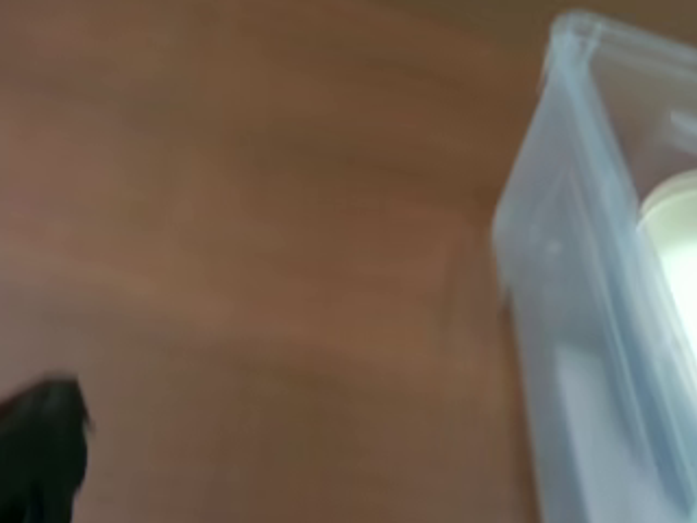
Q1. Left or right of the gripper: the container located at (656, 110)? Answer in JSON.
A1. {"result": "right"}

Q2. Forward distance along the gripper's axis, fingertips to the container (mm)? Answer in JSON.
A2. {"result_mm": 327}

